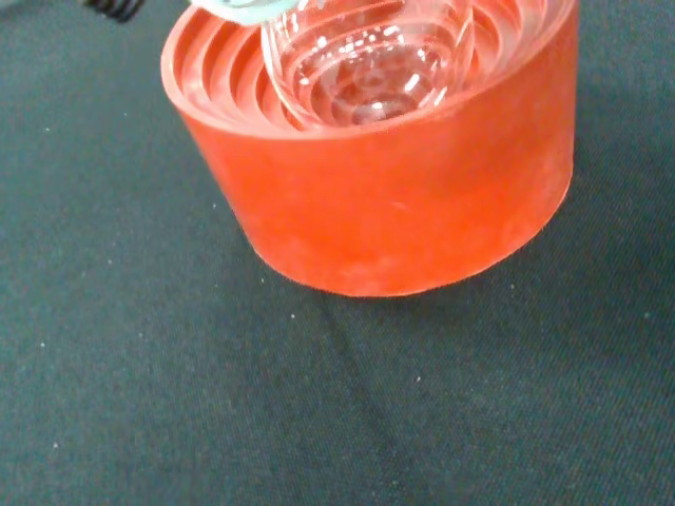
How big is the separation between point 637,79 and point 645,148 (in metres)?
0.03

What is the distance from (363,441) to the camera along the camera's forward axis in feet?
0.43

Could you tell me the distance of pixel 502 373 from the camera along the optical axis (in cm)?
13.2

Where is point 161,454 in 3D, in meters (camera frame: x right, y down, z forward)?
(-0.038, 0.043, 0.139)

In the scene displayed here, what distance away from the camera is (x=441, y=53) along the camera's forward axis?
5.76 inches

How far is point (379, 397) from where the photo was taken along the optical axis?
5.33 inches

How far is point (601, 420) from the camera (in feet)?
0.40

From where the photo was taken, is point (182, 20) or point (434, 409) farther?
point (182, 20)

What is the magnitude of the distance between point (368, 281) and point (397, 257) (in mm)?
11

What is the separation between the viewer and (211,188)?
7.67 inches

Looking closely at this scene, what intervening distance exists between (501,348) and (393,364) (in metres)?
0.02

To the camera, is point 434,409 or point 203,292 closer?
point 434,409

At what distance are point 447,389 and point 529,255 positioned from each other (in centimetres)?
3.9

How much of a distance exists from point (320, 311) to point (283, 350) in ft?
0.04

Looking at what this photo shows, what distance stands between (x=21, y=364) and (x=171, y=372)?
0.143ft

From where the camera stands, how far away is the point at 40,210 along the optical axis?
20.8 cm

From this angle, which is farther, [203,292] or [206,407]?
[203,292]

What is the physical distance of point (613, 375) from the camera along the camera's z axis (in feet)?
0.41

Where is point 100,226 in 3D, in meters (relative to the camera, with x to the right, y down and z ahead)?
(-0.072, -0.008, 0.196)

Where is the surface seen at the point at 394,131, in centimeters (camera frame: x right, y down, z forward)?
(1.0, -2.2, 11.5)

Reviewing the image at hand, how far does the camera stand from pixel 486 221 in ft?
0.45
